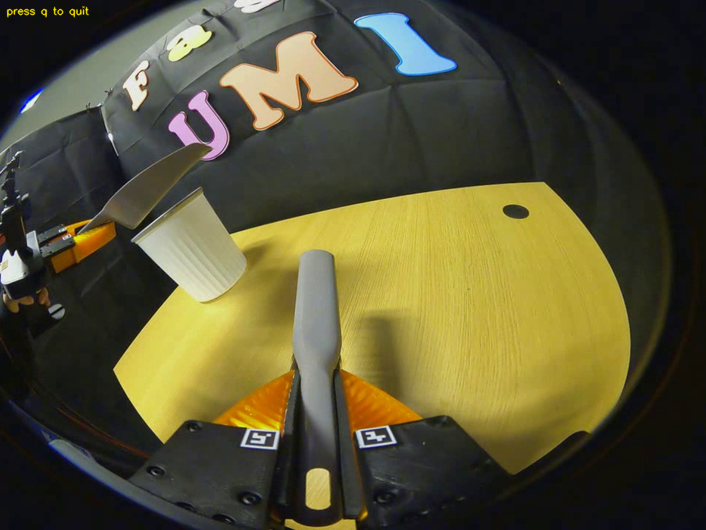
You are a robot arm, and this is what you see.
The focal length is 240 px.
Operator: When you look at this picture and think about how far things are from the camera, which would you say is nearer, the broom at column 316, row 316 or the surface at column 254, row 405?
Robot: The surface at column 254, row 405.
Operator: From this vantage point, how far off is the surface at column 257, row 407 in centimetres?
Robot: Around 8.6 centimetres.
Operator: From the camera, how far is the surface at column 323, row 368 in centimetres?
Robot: Around 12.0 centimetres.
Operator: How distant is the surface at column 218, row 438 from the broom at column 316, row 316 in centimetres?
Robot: Around 10.3 centimetres.
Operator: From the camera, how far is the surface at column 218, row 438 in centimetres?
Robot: Around 5.2 centimetres.
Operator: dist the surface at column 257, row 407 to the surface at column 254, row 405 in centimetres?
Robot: Around 0.2 centimetres.
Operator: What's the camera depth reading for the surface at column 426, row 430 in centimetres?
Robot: Around 6.5 centimetres.
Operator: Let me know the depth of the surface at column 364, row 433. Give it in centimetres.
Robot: Around 6.7 centimetres.
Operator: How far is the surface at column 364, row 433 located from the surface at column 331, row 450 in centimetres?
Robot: Around 2.6 centimetres.
